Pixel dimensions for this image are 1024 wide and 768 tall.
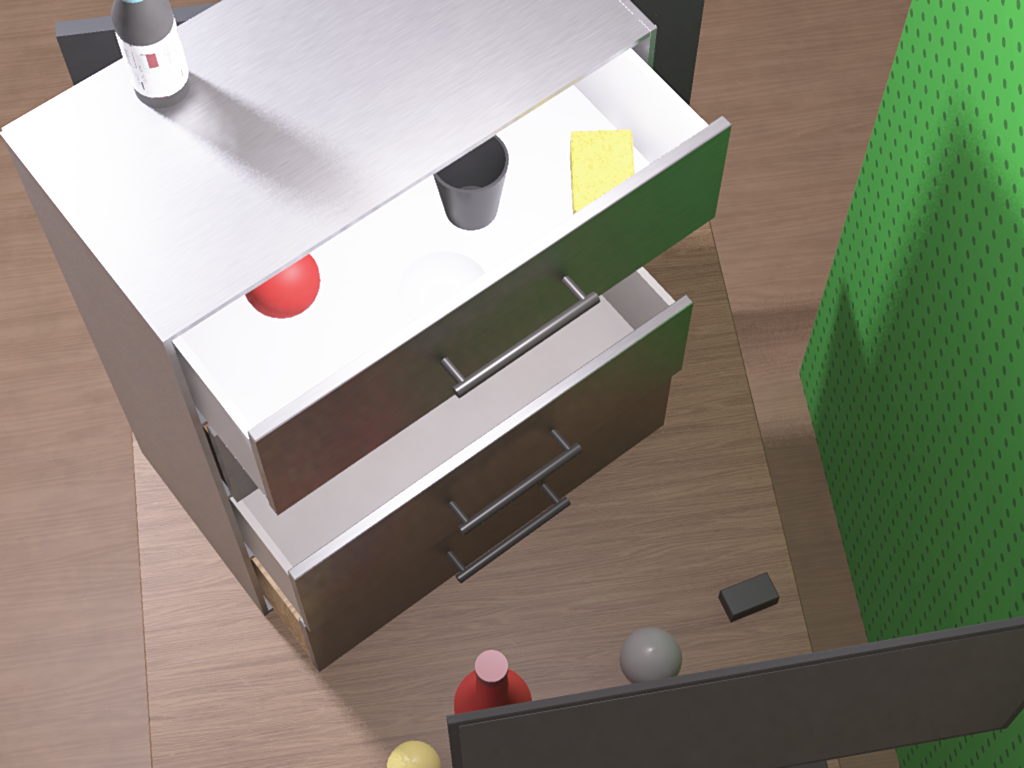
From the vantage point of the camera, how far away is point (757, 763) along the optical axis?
175.7cm

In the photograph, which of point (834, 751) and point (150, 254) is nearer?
point (150, 254)

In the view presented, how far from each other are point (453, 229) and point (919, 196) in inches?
26.76

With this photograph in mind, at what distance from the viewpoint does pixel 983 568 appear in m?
2.01

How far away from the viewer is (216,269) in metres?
1.43

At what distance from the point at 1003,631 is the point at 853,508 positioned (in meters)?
1.05

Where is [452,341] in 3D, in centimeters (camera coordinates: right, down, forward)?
(-4.9, -3.5, 146.5)

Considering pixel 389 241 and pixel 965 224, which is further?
pixel 965 224

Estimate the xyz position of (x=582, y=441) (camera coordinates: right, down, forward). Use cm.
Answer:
(7.6, 6.2, 191.7)

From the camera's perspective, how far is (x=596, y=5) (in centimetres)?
155.0

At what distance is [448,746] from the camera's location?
6.210 feet

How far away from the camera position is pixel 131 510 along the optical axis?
2.68 m

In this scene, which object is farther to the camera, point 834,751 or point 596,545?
point 596,545

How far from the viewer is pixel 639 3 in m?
2.08

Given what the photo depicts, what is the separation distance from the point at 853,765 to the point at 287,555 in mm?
1045

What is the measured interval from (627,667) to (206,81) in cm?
76.8

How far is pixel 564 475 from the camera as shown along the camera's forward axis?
1.96m

